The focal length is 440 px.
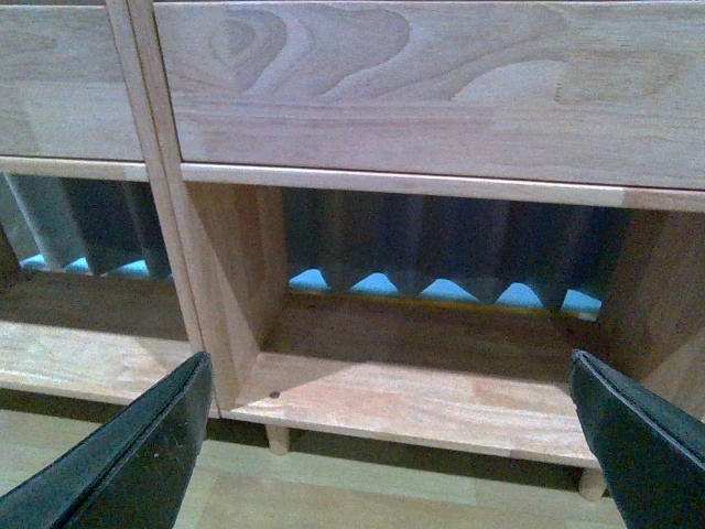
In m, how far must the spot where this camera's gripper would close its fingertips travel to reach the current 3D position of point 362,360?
0.62

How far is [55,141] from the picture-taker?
436mm

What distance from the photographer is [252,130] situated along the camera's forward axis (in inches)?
15.61

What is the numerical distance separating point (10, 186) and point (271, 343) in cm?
62.4

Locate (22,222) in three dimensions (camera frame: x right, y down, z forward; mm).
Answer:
(-678, -98, 891)

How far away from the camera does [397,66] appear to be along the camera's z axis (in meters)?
0.35

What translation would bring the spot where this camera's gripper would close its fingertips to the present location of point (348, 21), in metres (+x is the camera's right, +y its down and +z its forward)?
(-0.011, -0.214, 0.236)

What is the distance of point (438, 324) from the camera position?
808 millimetres

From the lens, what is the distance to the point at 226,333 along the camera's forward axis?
591mm

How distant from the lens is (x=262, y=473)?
67.9cm

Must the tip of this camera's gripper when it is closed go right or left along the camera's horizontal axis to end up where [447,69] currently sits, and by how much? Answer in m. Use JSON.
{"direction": "right", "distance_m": 0.067}

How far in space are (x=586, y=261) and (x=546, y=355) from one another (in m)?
0.20

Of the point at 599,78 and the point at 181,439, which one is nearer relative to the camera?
the point at 181,439

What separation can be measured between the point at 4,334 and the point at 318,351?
549mm

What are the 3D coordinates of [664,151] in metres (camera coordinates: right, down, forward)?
(0.250, -0.095, 0.348)

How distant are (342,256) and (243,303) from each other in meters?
0.27

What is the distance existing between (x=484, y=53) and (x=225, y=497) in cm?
66.1

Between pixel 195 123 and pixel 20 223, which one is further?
pixel 20 223

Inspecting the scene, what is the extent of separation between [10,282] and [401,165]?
35.90 inches

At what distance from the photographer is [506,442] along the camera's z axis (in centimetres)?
57.6

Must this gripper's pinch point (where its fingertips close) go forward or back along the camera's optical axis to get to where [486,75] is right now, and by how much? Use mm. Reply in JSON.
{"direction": "forward", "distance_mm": 241}

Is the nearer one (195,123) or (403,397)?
(195,123)

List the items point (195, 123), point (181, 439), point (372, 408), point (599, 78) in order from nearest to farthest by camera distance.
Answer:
point (181, 439) → point (599, 78) → point (195, 123) → point (372, 408)

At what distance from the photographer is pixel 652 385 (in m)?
0.58

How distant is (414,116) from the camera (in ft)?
1.20

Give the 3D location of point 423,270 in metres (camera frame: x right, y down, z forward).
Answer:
(0.137, 0.002, 0.853)

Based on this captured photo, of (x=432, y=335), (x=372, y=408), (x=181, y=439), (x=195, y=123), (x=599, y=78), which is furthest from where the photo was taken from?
(x=432, y=335)
